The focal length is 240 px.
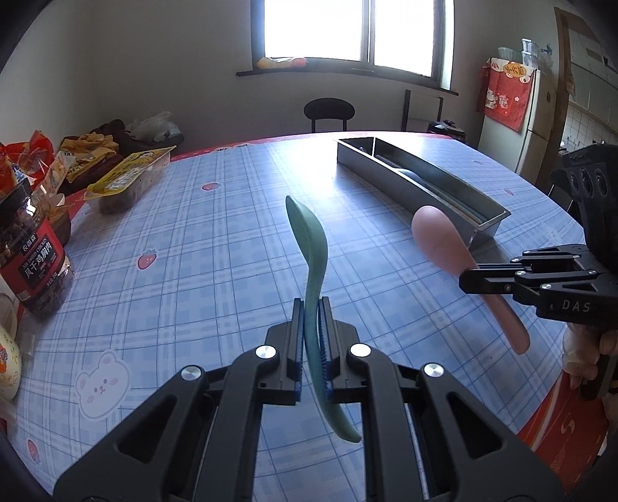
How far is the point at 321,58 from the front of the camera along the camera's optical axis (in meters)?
1.05

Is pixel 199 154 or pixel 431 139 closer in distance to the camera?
pixel 199 154

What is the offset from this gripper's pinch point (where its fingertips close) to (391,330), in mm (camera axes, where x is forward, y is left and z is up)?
(26, -60, -25)

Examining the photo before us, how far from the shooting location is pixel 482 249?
222mm

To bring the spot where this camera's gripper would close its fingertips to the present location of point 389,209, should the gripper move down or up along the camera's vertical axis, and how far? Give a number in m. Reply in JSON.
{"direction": "up", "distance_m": 0.082}

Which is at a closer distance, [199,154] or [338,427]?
[338,427]

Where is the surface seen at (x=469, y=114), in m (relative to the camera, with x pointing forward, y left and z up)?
(1.413, -1.334, 1.114)

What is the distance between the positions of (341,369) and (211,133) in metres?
1.26

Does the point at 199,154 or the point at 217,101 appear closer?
the point at 199,154

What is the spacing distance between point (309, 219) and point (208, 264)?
0.12 metres

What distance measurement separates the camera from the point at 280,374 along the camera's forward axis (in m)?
0.07

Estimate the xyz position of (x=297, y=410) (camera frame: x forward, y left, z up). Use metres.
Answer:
(0.115, 0.006, -0.095)

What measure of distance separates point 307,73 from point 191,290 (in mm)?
1263

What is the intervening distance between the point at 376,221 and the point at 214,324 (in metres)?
0.20

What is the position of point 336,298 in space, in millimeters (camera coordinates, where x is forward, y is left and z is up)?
(179, -21, -39)

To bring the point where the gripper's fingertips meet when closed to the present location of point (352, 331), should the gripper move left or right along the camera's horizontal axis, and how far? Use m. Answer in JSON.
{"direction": "right", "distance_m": 0.018}

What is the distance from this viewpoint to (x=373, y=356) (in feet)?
0.24

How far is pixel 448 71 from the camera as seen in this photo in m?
1.19

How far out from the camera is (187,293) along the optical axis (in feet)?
0.59

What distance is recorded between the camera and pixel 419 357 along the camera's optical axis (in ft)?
0.45

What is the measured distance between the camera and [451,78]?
1.20 m

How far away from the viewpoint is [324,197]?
0.30 metres

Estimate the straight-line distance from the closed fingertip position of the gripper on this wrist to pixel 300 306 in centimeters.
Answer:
1.9

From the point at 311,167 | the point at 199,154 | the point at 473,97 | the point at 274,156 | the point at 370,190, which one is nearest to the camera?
the point at 370,190

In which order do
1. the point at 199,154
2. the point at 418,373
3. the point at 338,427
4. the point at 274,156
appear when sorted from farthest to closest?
the point at 199,154 → the point at 274,156 → the point at 338,427 → the point at 418,373

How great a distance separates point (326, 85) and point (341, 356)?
4.472ft

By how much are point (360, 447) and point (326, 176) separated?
0.33 meters
